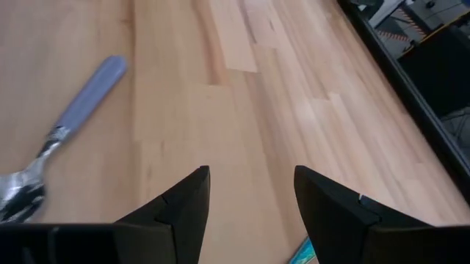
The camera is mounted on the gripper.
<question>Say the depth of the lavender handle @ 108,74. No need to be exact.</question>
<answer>8 inches.</answer>
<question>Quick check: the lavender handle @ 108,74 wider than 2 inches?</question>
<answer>No.</answer>
